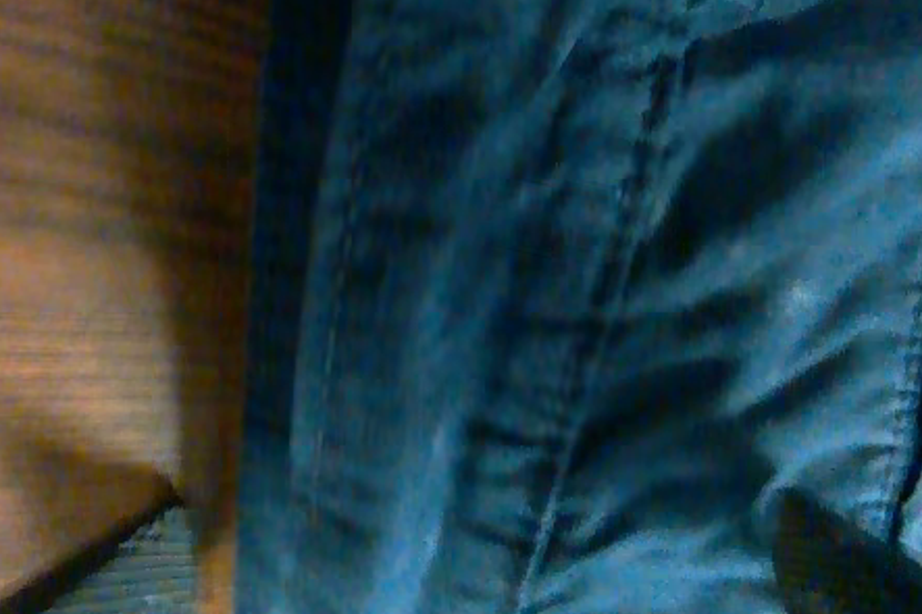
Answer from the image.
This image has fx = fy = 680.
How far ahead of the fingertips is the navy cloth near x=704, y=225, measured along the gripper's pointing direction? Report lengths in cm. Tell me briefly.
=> It's 2.9 cm.
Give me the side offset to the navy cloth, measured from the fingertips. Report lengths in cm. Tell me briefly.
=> It's 3.5 cm to the right.
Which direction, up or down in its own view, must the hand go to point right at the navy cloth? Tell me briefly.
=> Move up in the image.
